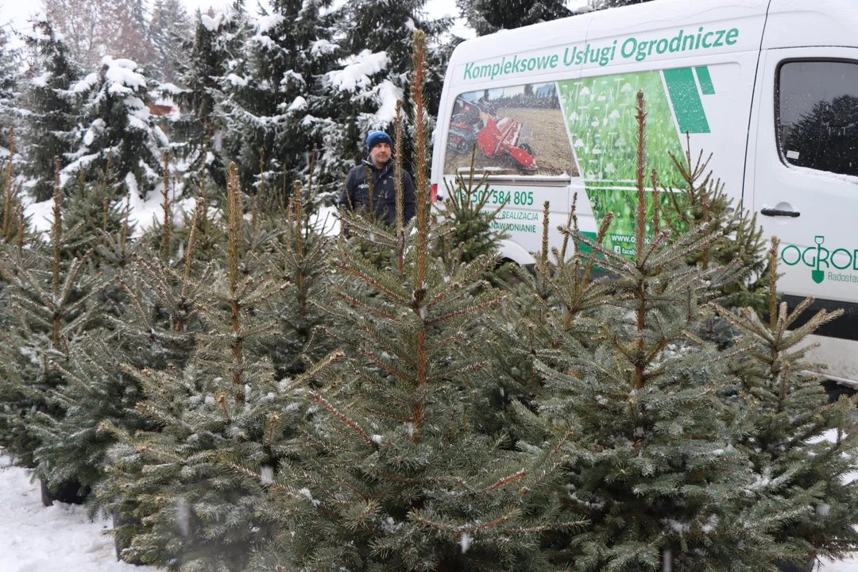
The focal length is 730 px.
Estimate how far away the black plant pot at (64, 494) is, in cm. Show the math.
Edge pixels: (40, 492), (88, 492)
Actual span ≈ 28.7 cm
Span in the image = 88 − 40 = 48 px
Distance = focal length × actual span / span in the image = 730 × 28.7 / 48 = 436.5 cm
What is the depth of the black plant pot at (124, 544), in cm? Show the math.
Edge pixels: (113, 512), (143, 564)
Actual span ≈ 29.7 cm
Span in the image = √((143 − 113)² + (564 − 512)²) = 60 px
Distance = focal length × actual span / span in the image = 730 × 29.7 / 60 = 361.4 cm
